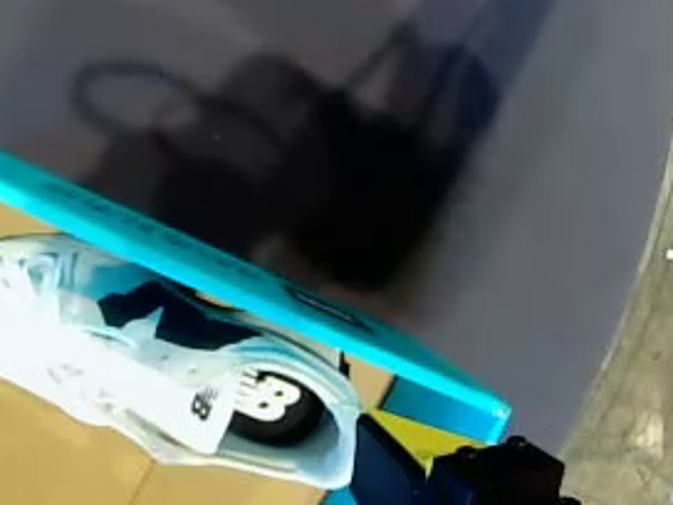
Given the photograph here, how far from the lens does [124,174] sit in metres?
0.34

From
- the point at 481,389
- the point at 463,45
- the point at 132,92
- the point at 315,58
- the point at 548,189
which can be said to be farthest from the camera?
the point at 548,189

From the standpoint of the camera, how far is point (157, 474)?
1.207 ft

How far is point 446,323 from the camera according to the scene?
1.404 ft

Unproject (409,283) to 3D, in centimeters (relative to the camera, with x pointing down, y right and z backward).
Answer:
(2.4, 5.9, -41.3)

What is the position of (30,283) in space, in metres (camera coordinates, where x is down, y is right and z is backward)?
(0.020, -0.170, -0.259)

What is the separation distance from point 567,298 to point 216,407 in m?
0.35

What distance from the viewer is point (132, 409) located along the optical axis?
261 millimetres

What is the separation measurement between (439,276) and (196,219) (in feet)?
0.65

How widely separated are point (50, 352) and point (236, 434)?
0.425 feet

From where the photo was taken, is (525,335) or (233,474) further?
(525,335)

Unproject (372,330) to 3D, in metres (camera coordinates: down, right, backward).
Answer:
(0.047, 0.023, -0.322)

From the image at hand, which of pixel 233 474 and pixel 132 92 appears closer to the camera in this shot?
pixel 132 92

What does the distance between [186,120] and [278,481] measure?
11.47 inches

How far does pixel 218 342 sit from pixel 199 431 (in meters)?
0.05

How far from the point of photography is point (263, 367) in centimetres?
28.7

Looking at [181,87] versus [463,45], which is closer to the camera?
[181,87]

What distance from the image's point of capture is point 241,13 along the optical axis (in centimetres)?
35.3

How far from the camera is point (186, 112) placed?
350 mm

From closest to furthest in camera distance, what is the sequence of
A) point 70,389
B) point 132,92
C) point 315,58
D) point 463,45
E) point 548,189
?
point 70,389 → point 132,92 → point 315,58 → point 463,45 → point 548,189

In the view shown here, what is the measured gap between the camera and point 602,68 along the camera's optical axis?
45.8cm

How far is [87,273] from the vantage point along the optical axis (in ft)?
0.95

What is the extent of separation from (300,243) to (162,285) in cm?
11.1
